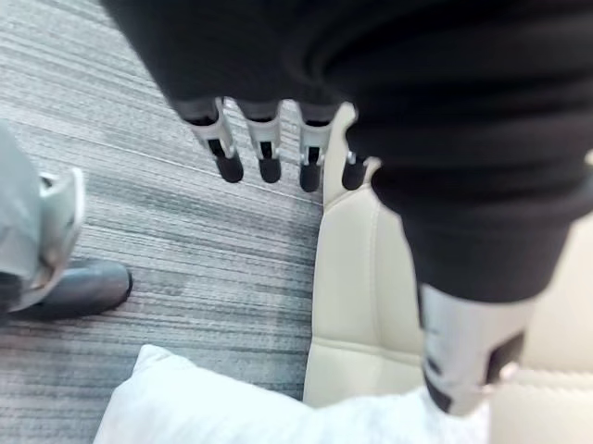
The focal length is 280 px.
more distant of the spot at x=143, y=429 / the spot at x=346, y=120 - The spot at x=346, y=120.
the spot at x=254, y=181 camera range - 0.457 metres.
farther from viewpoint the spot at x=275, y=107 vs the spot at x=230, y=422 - The spot at x=230, y=422.
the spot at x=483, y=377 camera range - 0.081 metres.
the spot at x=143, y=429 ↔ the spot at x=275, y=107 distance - 0.271 metres.
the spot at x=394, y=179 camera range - 0.061 metres.
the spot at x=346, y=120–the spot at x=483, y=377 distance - 0.377 metres.
